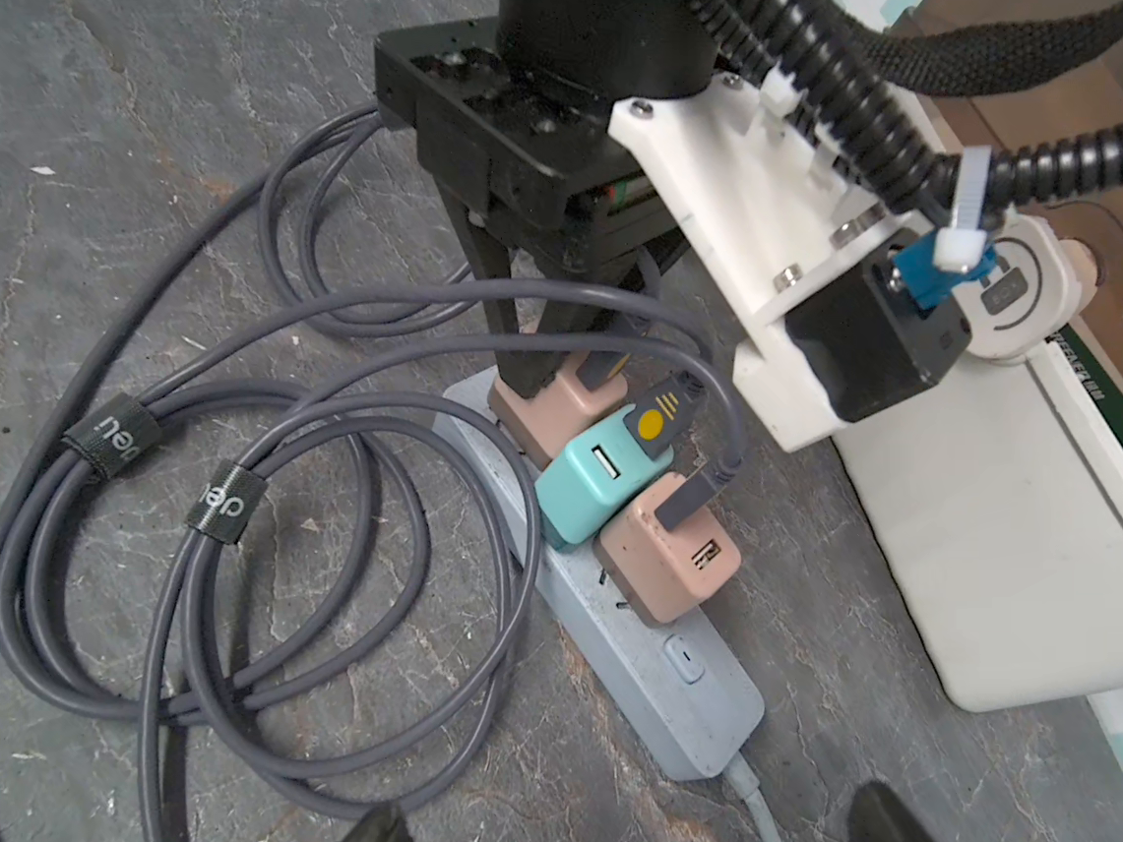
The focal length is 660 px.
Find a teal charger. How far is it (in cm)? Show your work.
Location: (603, 467)
Endpoints: (543, 523), (636, 438)
Apparent size = √((636 − 543)² + (523 − 438)²) = 126 px
Physical size ≈ 4.5 cm
Depth = focal length × physical size ÷ apparent size = 660 × 4.5 ÷ 126 = 23.6 cm
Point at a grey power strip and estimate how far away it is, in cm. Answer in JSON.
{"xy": [681, 689], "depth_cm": 25.5}
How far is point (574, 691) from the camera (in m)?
0.264
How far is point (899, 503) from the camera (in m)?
0.355
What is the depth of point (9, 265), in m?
0.236
